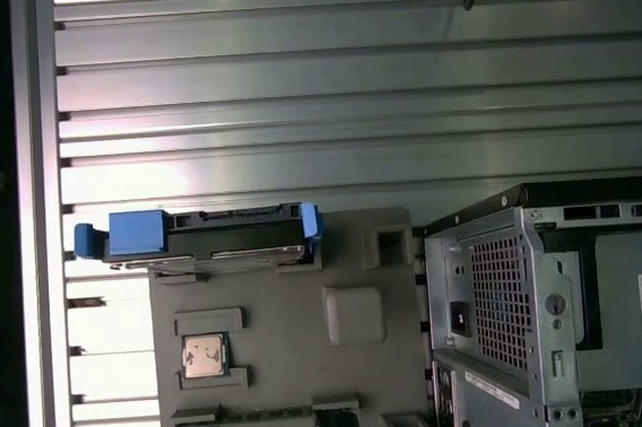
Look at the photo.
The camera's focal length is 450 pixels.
[request] Would you say the grey parts holder seen at [359, 368] or the disk seen at [201, 235] is farther from the camera?
[reply] the grey parts holder
[request] Can you estimate how wide the processor chip seen at [204, 357] actually is? Report lengths in centimetres.
[reply] 3.5 centimeters
[request] What is the Euclidean distance between the disk seen at [201, 235] and the grey parts holder seen at [359, 368]? Report lengths in centimetres.
[reply] 20.1 centimeters
